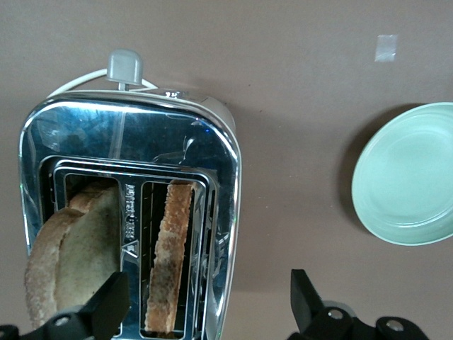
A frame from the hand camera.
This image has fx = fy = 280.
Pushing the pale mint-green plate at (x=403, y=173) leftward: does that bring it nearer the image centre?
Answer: Yes
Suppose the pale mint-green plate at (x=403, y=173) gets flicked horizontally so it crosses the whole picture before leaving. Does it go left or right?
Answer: Left
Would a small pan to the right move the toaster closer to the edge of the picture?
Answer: Yes
